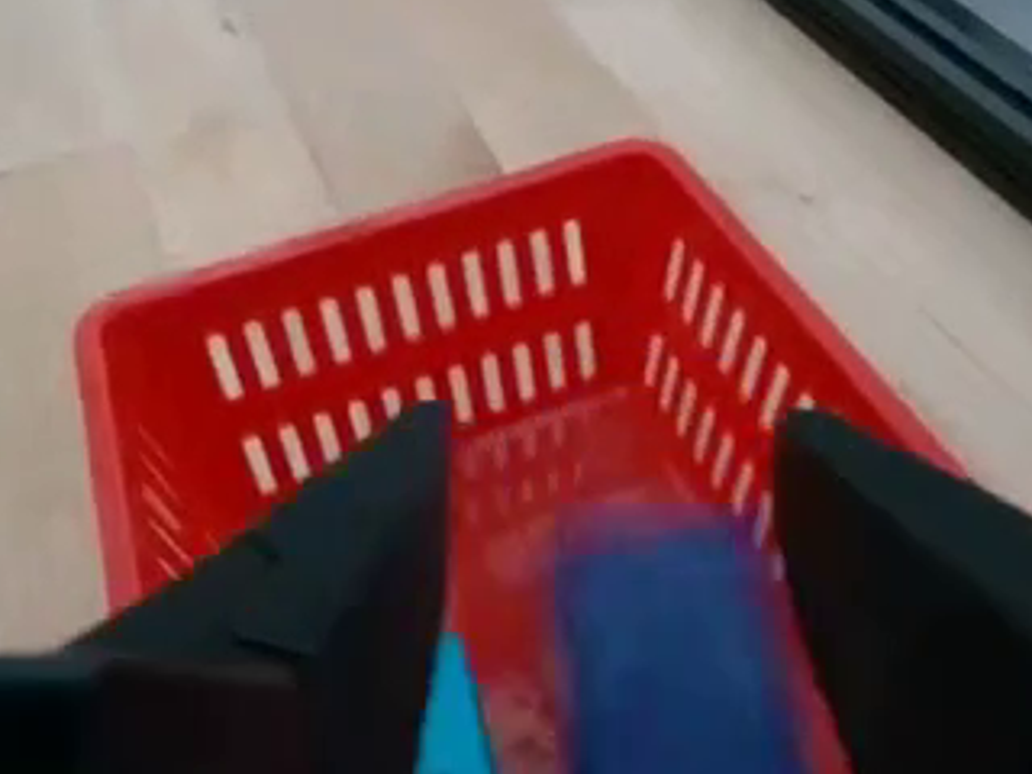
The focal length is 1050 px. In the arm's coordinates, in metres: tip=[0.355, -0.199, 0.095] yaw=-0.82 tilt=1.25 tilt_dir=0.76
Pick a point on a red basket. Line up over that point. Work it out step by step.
Red basket: at (562, 301)
Spot straight below the gripper: (603, 750)
Error right in the picture ≈ -0.002 m
Error up in the picture ≈ 0.086 m
Picture right, in the arm's axes = (cos(yaw), sin(yaw)) = (cos(-0.82), sin(-0.82)) = (0.682, -0.731)
Picture up, in the arm's axes = (-sin(yaw), cos(yaw)) = (0.731, 0.682)
Move = error right × picture right + error up × picture up = -0.002 × (0.682, -0.731) + 0.086 × (0.731, 0.682) = (0.062, 0.060) m
Target = tip + move = (0.355, -0.199) + (0.062, 0.060) = (0.417, -0.139) m
Distance to move = √(0.062² + 0.060²) = 0.086 m
Lined up to begin with (within 0.02 m)? 0.086 ≥ 0.02, so no
